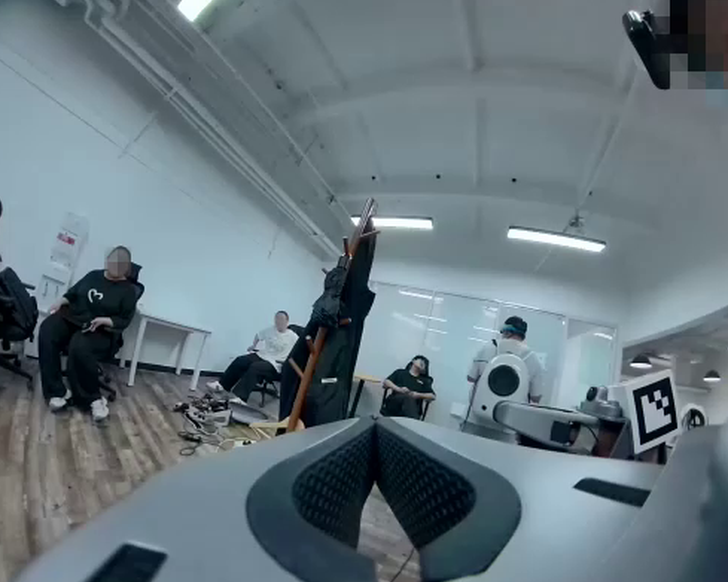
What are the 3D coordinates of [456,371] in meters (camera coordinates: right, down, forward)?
(1.518, 1.311, 3.376)

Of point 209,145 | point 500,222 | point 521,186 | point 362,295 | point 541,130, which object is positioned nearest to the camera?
point 362,295

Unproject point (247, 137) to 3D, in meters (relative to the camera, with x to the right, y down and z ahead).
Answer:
(-1.551, -2.071, 2.574)

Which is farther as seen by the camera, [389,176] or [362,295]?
[389,176]

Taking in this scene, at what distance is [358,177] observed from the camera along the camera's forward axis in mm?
3782

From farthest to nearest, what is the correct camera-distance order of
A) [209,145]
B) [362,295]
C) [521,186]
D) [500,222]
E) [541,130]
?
[500,222], [521,186], [209,145], [541,130], [362,295]

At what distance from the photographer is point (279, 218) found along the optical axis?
3716 millimetres

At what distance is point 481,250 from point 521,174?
61.74 inches

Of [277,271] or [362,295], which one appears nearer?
[362,295]

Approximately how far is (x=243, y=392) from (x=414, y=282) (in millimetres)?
3267

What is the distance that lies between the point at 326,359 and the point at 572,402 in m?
3.981

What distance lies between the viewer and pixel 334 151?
3.340 meters

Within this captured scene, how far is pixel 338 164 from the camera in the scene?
3.592 meters

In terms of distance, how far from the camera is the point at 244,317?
3316mm

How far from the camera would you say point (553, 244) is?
3.232 metres

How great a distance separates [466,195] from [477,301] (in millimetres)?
1754

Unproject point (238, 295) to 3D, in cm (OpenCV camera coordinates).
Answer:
(-189.3, 4.3, 319.5)

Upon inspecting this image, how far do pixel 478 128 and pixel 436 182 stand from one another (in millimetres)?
1148

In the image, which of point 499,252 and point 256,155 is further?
point 499,252

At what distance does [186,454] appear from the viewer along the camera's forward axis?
3.608ft

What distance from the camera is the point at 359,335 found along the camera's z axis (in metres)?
0.904

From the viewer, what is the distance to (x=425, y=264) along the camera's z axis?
4157 mm

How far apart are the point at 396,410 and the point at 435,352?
1.350m
